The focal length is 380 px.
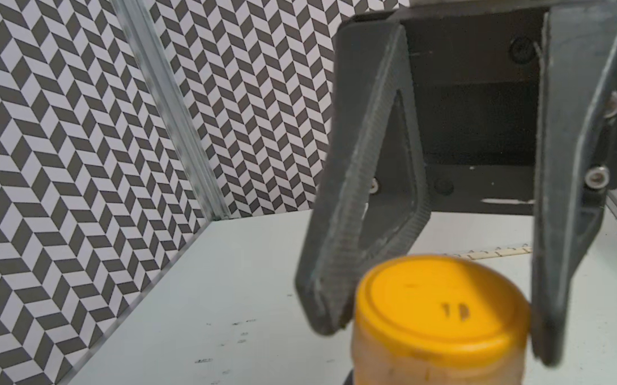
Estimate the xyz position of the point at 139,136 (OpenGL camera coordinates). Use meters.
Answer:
(-0.255, 0.086, -0.693)

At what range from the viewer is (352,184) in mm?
89

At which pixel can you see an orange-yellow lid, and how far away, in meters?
(437,313), 0.067 meters

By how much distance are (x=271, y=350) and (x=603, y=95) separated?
461 millimetres

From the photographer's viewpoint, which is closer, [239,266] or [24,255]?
[24,255]

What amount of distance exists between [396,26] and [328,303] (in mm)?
76

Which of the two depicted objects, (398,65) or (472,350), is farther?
(398,65)

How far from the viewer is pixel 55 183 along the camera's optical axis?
1.871 ft

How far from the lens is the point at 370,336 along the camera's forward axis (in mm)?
68

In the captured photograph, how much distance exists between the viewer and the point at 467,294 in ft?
0.229

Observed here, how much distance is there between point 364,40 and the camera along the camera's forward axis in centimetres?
10.9

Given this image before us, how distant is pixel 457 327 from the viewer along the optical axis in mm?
63

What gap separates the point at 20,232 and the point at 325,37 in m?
0.453

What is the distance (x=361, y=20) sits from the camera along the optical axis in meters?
0.121

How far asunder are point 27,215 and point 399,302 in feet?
1.866

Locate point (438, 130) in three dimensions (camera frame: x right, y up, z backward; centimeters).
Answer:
(4.7, 2.0, -12.8)

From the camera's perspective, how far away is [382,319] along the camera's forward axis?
6.8 centimetres

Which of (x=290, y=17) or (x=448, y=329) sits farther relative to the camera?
(x=290, y=17)
